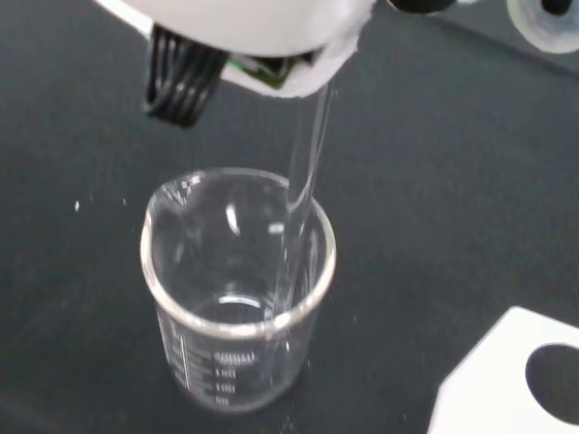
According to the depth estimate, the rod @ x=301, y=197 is 23.8 cm from the camera.
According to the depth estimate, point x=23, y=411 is 27.7 cm from the camera.
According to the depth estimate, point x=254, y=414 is 28.5 cm from the camera.
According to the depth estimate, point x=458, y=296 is 32.8 cm from the camera.
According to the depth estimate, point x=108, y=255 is 32.4 cm from the camera.
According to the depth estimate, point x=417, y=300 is 32.5 cm from the camera.
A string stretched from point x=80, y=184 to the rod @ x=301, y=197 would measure 16.3 cm.
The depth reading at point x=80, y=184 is 34.8 cm.
